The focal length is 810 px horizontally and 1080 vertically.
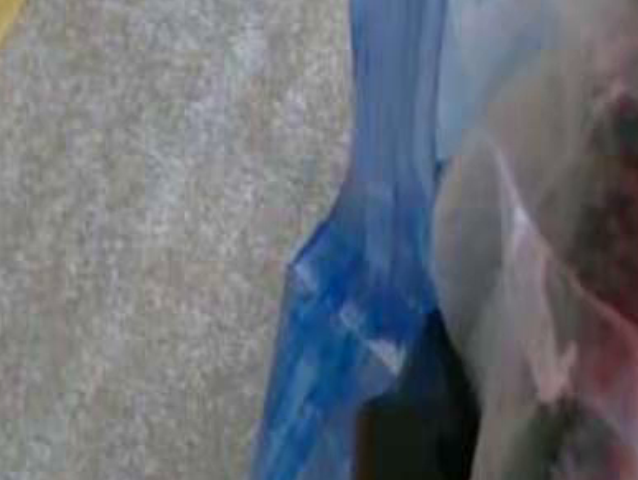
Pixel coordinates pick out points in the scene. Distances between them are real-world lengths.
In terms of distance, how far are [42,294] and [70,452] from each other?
2.62 inches

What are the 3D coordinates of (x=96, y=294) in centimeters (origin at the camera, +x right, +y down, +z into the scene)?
(-11.8, 2.3, 44.1)

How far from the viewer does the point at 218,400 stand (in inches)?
16.83

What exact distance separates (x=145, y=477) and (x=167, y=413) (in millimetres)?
27

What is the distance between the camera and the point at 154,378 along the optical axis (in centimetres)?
43.0

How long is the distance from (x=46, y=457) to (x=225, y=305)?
109 millimetres

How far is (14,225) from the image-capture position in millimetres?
450

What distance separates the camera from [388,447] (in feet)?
0.406

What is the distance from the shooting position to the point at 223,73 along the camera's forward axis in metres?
0.476

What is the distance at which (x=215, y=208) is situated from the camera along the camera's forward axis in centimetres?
45.5

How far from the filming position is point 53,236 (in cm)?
44.9

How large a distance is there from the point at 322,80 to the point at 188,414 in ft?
0.533

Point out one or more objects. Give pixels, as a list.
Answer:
- bag [564,198]

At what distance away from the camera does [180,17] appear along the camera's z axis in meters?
0.485

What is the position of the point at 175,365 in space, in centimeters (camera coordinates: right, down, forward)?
(-7.5, 5.1, 43.2)
